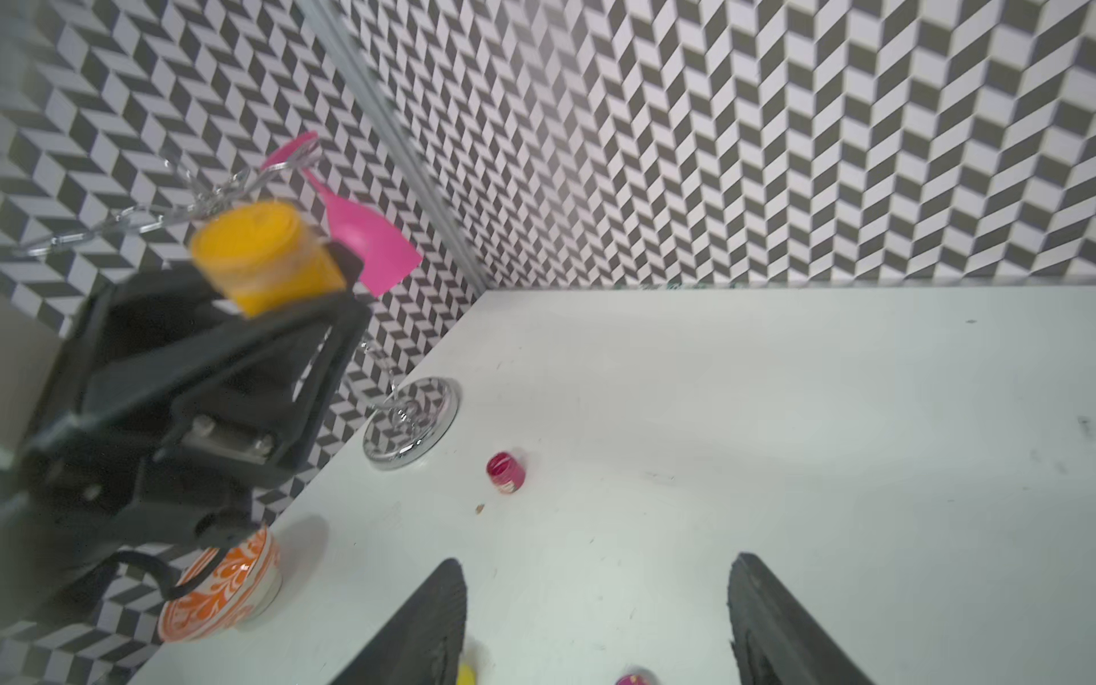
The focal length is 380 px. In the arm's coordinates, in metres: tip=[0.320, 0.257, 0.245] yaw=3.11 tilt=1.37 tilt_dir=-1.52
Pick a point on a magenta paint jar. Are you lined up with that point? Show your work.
Magenta paint jar: pixel (504, 469)
Going straight down, the gripper lands: below the picture
Offset right in the picture ≈ -0.163 m
Offset up in the picture ≈ 0.207 m
Picture right, in the arm's axes = (cos(yaw), sin(yaw)) = (cos(3.11), sin(3.11)) = (-1.000, 0.032)
Picture up, in the arm's axes = (-sin(yaw), cos(yaw)) = (-0.032, -1.000)
Move = offset right * picture right + offset up * picture up = -0.163 * (-1.000, 0.032) + 0.207 * (-0.032, -1.000) = (0.156, -0.212) m
Goal = tip + move = (0.320, 0.257) + (0.156, -0.212) = (0.476, 0.045) m
Length of the move = sqrt(0.156^2 + (-0.212)^2) = 0.263 m
Lined up (within 0.02 m)? 0.263 >= 0.02, so no
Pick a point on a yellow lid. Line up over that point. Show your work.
Yellow lid: pixel (253, 234)
Going straight down, the gripper lands: below the picture
Offset right in the picture ≈ -0.091 m
Offset up in the picture ≈ 0.082 m
Picture right, in the arm's axes = (cos(yaw), sin(yaw)) = (cos(3.11), sin(3.11)) = (-1.000, 0.032)
Picture up, in the arm's axes = (-sin(yaw), cos(yaw)) = (-0.032, -1.000)
Move = offset right * picture right + offset up * picture up = -0.091 * (-1.000, 0.032) + 0.082 * (-0.032, -1.000) = (0.088, -0.085) m
Goal = tip + move = (0.320, 0.257) + (0.088, -0.085) = (0.408, 0.172) m
Length of the move = sqrt(0.088^2 + (-0.085)^2) = 0.122 m
Already lined up (within 0.02 m)? 0.122 >= 0.02, so no
